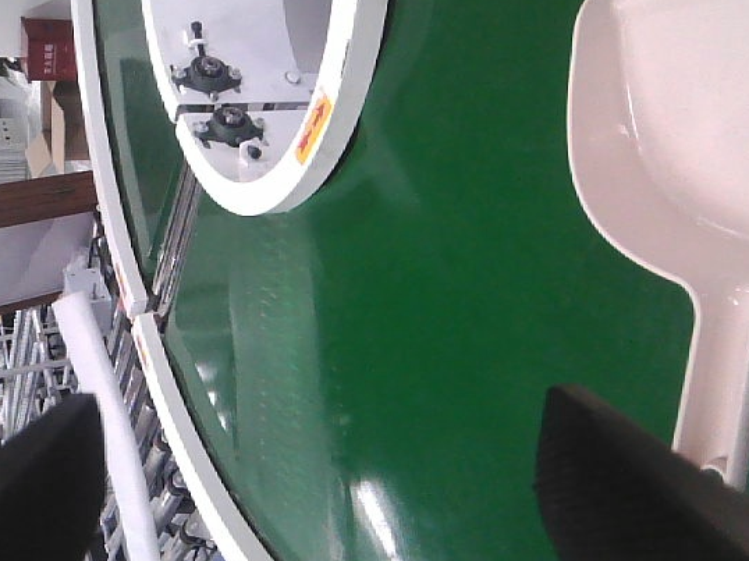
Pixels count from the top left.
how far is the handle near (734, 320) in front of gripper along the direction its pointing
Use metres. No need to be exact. 0.17 metres
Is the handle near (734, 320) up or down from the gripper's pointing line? down
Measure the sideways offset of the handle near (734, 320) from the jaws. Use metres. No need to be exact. right by 0.18 metres
